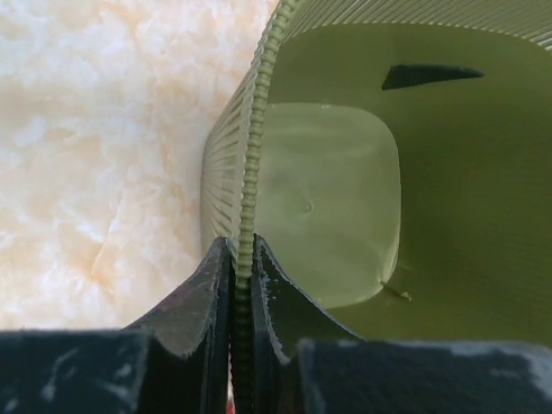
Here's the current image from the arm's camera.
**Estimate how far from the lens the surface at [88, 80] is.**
around 32.1 centimetres

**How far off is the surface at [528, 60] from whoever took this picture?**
around 26.2 centimetres

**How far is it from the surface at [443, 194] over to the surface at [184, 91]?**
around 23.5 centimetres

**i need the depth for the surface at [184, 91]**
around 37.4 centimetres

